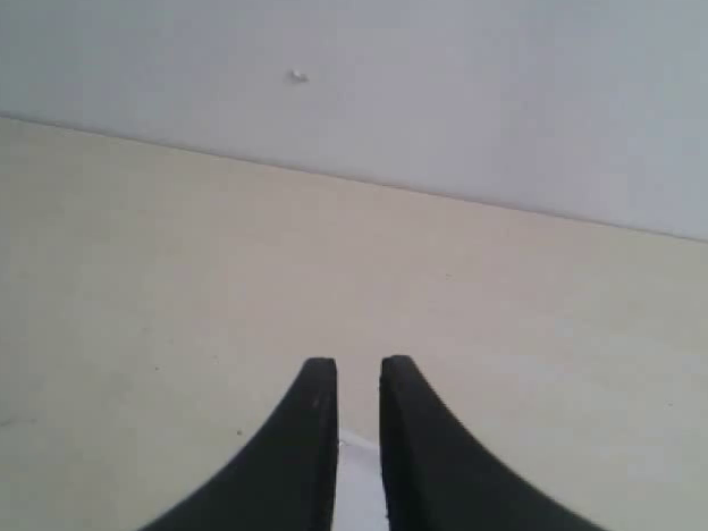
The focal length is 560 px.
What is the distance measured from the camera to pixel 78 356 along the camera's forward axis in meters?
0.515

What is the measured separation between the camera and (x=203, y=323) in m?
0.518

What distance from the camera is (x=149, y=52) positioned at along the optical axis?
57.1 cm

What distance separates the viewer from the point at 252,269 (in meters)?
0.548

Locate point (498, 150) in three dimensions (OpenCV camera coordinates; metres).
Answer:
(0.129, -0.103, 0.498)

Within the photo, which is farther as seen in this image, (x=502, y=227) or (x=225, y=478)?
(x=502, y=227)

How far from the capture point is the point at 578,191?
1.648ft

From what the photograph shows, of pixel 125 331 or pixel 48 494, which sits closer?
pixel 48 494

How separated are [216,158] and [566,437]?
0.472 metres

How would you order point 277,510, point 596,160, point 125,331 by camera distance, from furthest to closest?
point 125,331
point 596,160
point 277,510

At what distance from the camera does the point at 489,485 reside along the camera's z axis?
0.072m

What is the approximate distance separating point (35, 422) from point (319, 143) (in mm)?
363

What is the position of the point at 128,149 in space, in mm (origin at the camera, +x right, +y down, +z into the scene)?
(-278, -144, 690)

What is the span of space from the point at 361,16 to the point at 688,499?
0.420 metres

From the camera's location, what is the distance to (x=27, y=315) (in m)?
0.552

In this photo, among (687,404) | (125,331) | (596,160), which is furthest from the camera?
(125,331)

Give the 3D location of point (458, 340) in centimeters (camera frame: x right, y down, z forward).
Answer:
(8.8, 6.3, 47.3)

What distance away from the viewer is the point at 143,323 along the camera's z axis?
1.728 ft

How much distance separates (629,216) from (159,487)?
45.2 centimetres

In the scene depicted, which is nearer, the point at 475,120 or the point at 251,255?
the point at 475,120

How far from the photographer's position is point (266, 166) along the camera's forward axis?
2.089 ft

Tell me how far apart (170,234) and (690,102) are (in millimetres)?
482

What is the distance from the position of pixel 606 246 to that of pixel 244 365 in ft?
1.111
